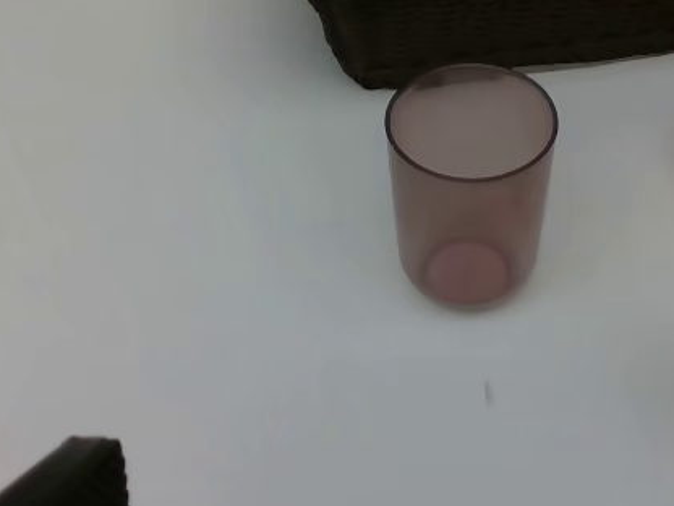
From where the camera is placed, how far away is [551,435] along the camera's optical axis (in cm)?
41.4

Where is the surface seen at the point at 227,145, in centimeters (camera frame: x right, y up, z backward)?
(-5.9, 5.8, -53.5)

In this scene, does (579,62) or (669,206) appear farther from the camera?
(579,62)

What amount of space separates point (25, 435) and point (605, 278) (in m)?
0.268

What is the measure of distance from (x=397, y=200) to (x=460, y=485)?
12.1cm

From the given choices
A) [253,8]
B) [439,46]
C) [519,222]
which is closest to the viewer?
[519,222]

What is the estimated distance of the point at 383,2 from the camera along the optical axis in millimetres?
486

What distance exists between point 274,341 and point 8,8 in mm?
309

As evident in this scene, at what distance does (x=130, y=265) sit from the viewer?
48.9 cm

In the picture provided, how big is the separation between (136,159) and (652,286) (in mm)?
274

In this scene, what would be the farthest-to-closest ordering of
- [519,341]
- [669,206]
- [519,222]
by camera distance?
[669,206] > [519,341] > [519,222]

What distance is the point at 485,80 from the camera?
409mm

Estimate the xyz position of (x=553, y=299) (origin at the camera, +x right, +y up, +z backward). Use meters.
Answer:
(0.101, -0.022, -0.456)

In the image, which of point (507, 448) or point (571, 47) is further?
point (571, 47)

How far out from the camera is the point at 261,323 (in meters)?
0.461

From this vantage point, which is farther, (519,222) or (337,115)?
(337,115)

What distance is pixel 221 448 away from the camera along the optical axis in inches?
16.70

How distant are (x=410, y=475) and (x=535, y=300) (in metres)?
0.105

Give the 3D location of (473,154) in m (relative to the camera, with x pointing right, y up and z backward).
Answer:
(0.060, 0.043, -0.430)

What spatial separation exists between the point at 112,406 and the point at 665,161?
29.7cm

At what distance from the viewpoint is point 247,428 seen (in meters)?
0.428

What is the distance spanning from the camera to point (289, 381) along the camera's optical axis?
44.1 centimetres

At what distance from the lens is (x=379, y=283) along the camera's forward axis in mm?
470
